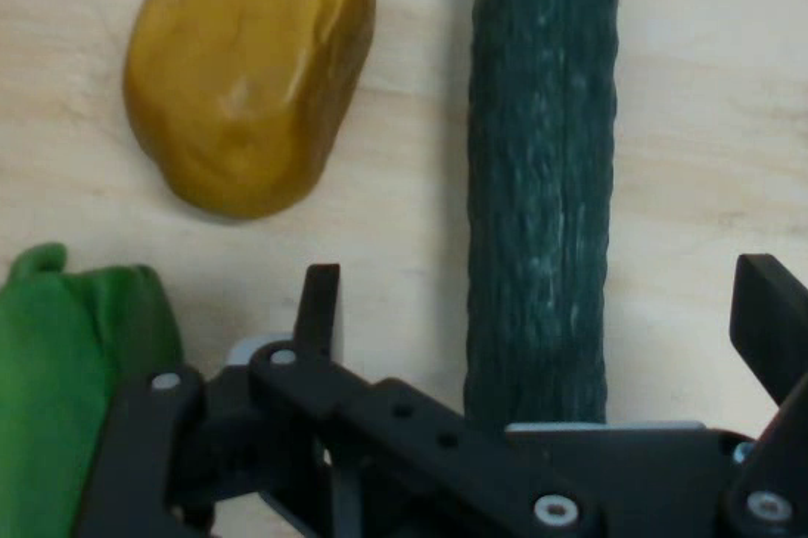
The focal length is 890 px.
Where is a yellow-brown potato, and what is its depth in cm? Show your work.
Pixel: (246, 50)
Edge pixels: (142, 6), (355, 83)
Apparent span = sqrt((355 - 142)**2 + (83 - 6)**2) = 226 px
Physical span ~ 6.1 cm
Distance from the camera = focal length * physical span / apparent span = 890 * 6.1 / 226 = 24.0 cm
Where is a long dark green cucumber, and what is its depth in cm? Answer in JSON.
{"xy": [543, 126], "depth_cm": 22.5}
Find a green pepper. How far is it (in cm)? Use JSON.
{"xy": [19, 392], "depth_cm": 19.4}
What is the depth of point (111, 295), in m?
0.205
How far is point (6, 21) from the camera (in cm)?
28.0
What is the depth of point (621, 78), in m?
0.266
